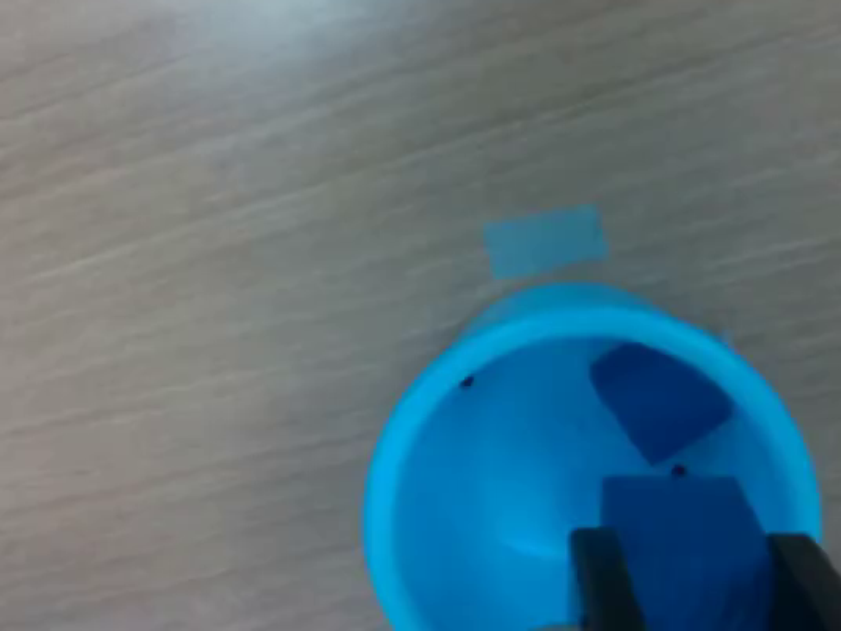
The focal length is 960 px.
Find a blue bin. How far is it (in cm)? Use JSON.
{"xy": [499, 446], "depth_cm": 28.0}
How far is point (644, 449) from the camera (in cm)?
25.1
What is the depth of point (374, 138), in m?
0.270
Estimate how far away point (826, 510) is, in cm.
28.6
